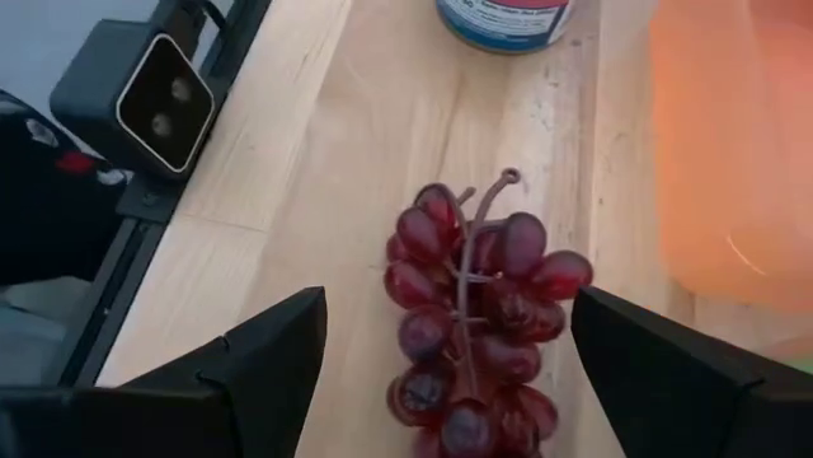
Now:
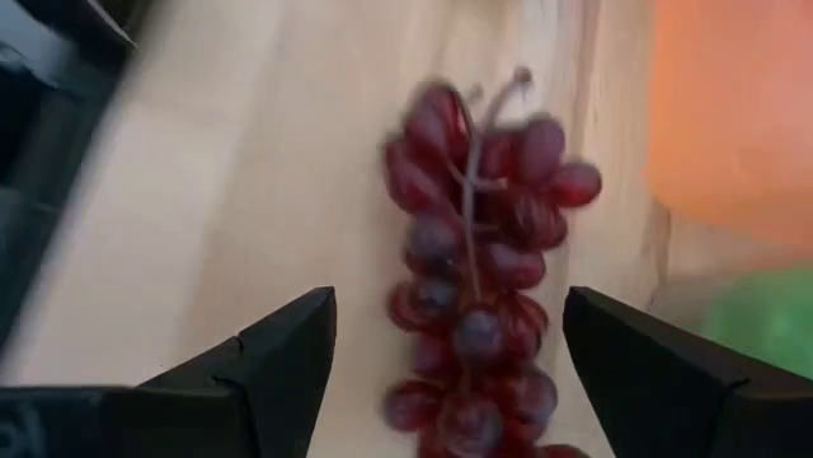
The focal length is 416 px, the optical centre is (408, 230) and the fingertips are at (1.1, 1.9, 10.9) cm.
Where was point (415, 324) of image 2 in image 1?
[409, 419]
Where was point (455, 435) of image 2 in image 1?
out of view
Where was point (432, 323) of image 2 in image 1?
[421, 419]
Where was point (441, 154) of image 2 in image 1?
[433, 252]
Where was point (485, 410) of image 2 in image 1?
out of view
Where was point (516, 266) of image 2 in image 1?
[509, 359]
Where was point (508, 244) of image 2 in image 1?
[500, 337]
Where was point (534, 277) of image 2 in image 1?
[530, 370]
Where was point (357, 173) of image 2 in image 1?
[366, 272]
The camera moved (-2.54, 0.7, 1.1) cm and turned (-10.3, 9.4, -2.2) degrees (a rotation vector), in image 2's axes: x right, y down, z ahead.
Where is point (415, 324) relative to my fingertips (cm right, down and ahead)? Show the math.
Match in image 1: (409, 419)
Lens distortion: small
Corrected for the turn = (409, 419) rotated by (10.3, -9.4, 2.2) degrees = (336, 335)
Parallax in x = 336 − 415 = -79 px
Pixels from centre = 336 − 408 = -72 px
Depth = (focal length × move right − pixels from centre × move ahead) ÷ parallax = (416 × (-2.54) − (-72) × 1.1) ÷ (-79) = (-1056.64 − (-79.2)) ÷ (-79) = -977.44 ÷ (-79) = 12.4 cm
Right of the camera = (x − centre x) × depth ÷ focal length = (415 − 408) × 12.4 ÷ 416 = 0.2 cm
Down from the camera = (y − centre y) × depth ÷ focal length = (324 − 230) × 12.4 ÷ 416 = 2.8 cm
From the fingertips = (right, down, depth) − fingertips = (0.2, 2.8, 12.4) − (1.1, 1.9, 10.9) = (-0.9, 0.9, 1.5) cm
Would the fingertips close on that exact spot? maybe
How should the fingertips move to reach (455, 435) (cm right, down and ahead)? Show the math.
Match in image 1: out of view, so can't triangulate
Depth ≈ 11.2 cm
Right of the camera = (x − centre x) × depth ÷ focal length = (455 − 408) × 11.2 ÷ 416 = 1.3 cm
Down from the camera = (y − centre y) × depth ÷ focal length = (435 − 230) × 11.2 ÷ 416 = 5.5 cm
From the fingertips = (right, down, depth) − fingertips = (1.3, 5.5, 11.2) − (1.1, 1.9, 10.9) = (0.2, 3.6, 0.3) cm
Would the fingertips close on that exact spot? no
